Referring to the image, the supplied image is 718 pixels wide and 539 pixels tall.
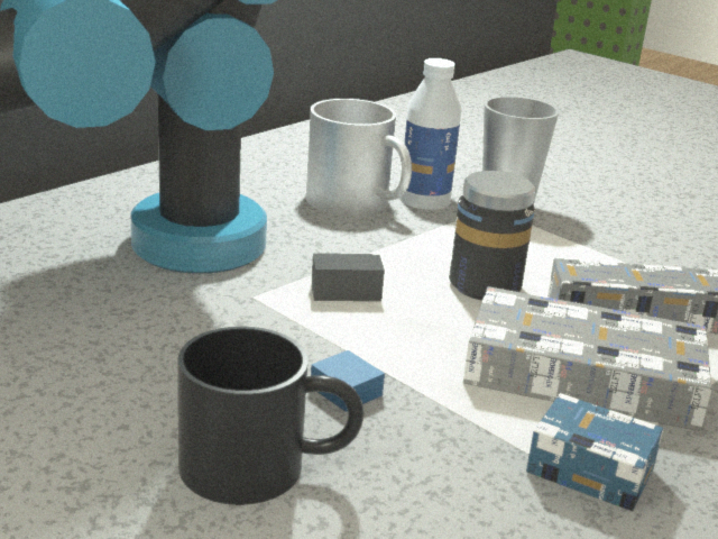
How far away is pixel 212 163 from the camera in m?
0.873

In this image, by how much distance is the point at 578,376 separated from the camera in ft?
2.401

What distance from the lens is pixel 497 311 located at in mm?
788

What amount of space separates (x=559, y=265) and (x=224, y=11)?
34.9 cm

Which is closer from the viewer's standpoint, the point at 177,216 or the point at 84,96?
the point at 84,96

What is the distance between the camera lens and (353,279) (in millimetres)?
856

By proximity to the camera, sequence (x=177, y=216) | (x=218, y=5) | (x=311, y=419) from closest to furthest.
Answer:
(x=311, y=419), (x=218, y=5), (x=177, y=216)

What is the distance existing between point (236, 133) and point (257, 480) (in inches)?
14.35

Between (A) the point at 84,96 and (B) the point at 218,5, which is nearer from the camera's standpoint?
(A) the point at 84,96

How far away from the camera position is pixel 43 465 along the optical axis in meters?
0.639

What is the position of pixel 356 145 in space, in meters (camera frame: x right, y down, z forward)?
(-0.003, -0.121, 0.998)

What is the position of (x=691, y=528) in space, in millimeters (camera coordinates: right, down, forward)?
(206, 160, 629)

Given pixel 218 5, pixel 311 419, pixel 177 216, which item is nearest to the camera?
pixel 311 419

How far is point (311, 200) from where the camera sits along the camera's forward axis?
1046mm

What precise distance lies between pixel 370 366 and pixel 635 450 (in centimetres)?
19.6

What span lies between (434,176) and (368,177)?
0.244 feet

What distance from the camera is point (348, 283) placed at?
85.7 cm

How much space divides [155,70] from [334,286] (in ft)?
0.752

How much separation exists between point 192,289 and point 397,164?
39.0 centimetres

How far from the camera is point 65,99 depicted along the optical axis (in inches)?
28.21

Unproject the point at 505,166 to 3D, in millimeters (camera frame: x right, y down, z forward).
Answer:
(147, -103, 1022)

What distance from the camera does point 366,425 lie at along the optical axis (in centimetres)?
70.4
